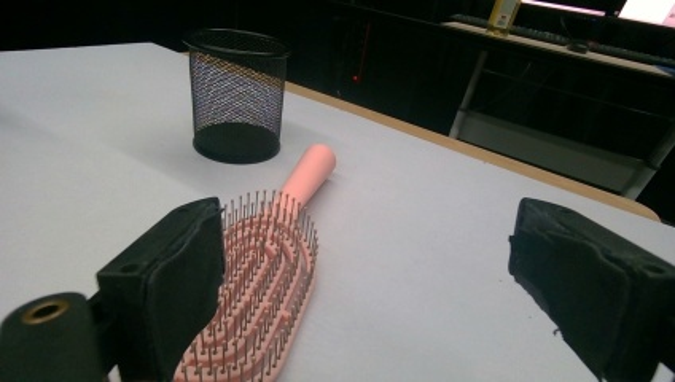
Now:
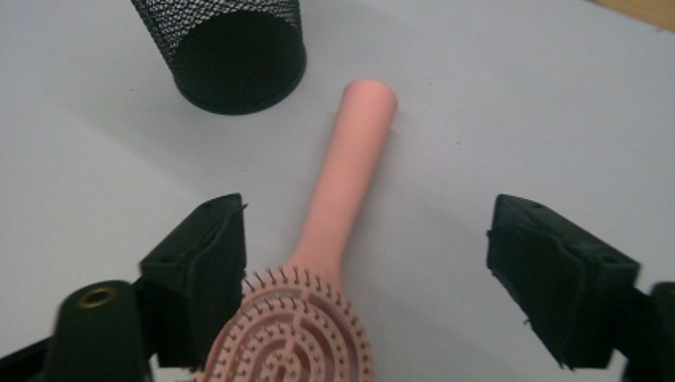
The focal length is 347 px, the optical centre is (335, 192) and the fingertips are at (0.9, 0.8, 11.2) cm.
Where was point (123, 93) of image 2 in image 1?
[156, 146]
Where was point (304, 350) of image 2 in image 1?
[270, 250]
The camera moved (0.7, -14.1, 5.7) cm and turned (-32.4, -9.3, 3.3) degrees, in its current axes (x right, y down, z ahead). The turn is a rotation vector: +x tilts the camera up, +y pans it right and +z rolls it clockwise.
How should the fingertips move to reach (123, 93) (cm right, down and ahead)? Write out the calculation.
Same point in image 1: (156, 146)
Lens distortion: small
Corrected for the turn = (156, 146) rotated by (32.4, 9.3, -3.3) degrees = (178, -71)
Parallax in y = -71 - 93 = -164 px
Pixels from centre = -71 - 192 = -263 px
Depth = (focal length * move down - pixels from centre * move ahead) / parallax = (347 * (-14.1) - (-263) * 5.7) / (-164) = (-4892.7 - (-1499.1)) / (-164) = -3393.6 / (-164) = 20.7 cm
Right of the camera ≈ -12.8 cm
Down from the camera ≈ -6.0 cm
Offset = (right, down, depth) - fingertips = (-12.8, -6.0, 20.7) - (0.9, 0.8, 11.2) = (-13.7, -6.8, 9.5) cm
Is that point where the fingertips would close? no
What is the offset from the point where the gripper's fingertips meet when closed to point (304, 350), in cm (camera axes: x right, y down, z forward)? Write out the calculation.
Same point in image 1: (270, 250)
Lens distortion: small
Corrected for the turn = (270, 250) rotated by (32.4, 9.3, -3.3) degrees = (324, 48)
Parallax in y = 48 - 350 = -302 px
Pixels from centre = 48 - 192 = -144 px
Depth = (focal length * move down - pixels from centre * move ahead) / parallax = (347 * (-14.1) - (-144) * 5.7) / (-302) = (-4892.7 - (-820.8)) / (-302) = -4071.9 / (-302) = 13.5 cm
Right of the camera = (x - centre x) * depth / focal length = (304 - 335) * 13.5 / 347 = -1.2 cm
Down from the camera = (y - centre y) * depth / focal length = (350 - 192) * 13.5 / 347 = 6.1 cm
Offset = (right, down, depth) - fingertips = (-1.2, 6.1, 13.5) - (0.9, 0.8, 11.2) = (-2.1, 5.3, 2.3) cm
Is that point where the fingertips would close? no
